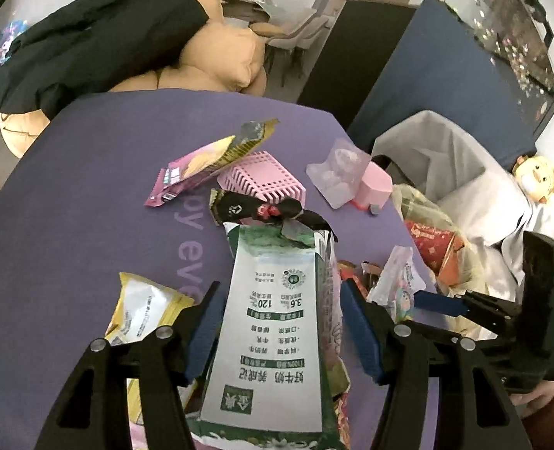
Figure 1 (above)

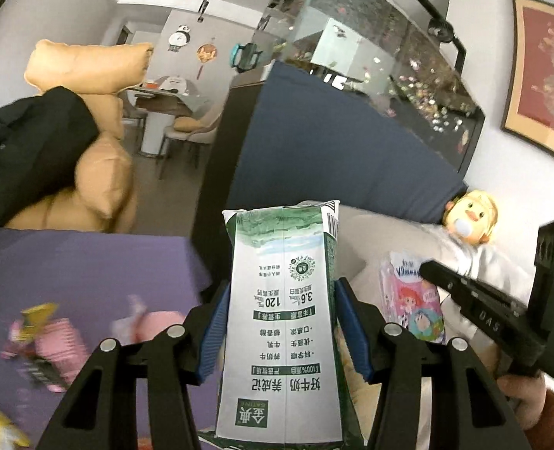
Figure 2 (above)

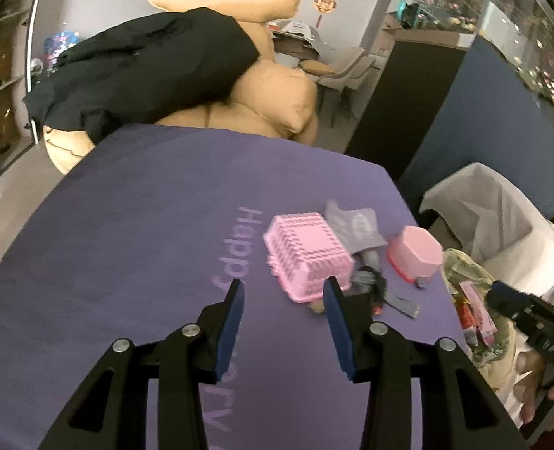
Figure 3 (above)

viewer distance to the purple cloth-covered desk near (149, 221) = 0.22 meters
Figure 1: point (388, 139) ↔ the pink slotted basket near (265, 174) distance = 0.49 meters
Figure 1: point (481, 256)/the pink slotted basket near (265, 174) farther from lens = Point (481, 256)
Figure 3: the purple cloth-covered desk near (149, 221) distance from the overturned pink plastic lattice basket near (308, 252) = 0.16 meters
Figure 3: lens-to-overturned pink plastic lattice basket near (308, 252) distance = 0.19 meters
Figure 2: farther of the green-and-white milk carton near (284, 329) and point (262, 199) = Point (262, 199)
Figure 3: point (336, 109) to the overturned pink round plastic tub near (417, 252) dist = 2.72 meters
